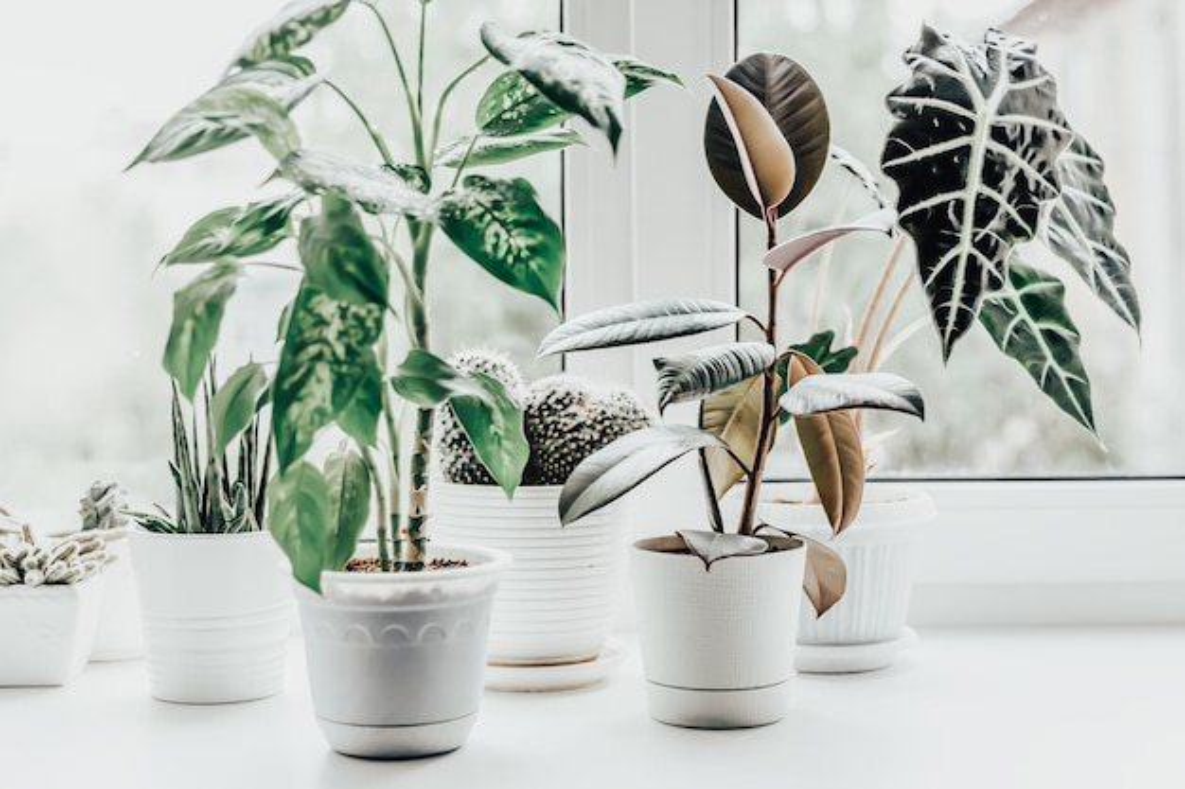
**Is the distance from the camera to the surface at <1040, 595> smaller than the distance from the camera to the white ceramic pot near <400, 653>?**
no

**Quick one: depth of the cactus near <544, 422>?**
1.62 metres

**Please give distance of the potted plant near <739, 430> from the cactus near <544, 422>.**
0.17 metres

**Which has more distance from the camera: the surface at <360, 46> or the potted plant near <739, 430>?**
the surface at <360, 46>

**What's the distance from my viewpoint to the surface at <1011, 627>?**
1.82 metres

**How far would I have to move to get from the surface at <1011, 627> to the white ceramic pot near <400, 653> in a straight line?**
0.65 metres

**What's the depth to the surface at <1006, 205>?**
1.55 metres

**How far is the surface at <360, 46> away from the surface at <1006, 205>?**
0.62 metres

